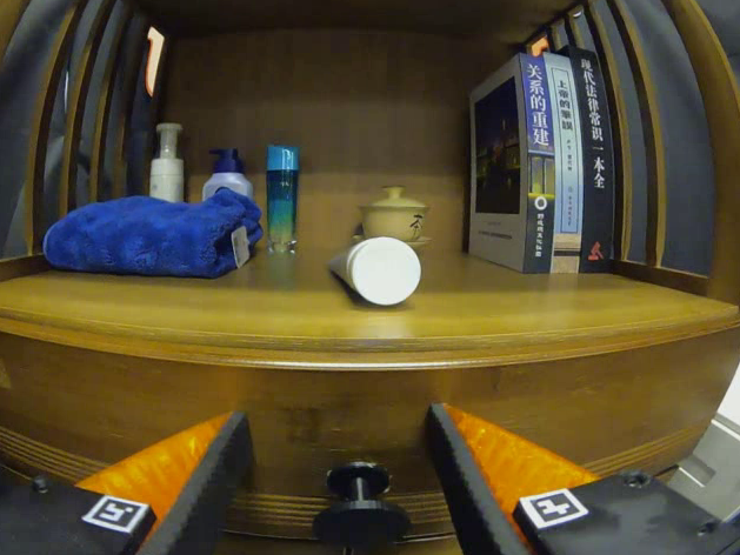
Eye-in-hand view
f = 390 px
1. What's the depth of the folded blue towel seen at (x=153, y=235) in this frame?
approx. 26.7 cm
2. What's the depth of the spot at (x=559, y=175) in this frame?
approx. 32.7 cm
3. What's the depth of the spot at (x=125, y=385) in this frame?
approx. 14.3 cm
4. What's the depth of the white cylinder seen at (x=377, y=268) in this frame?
approx. 20.6 cm
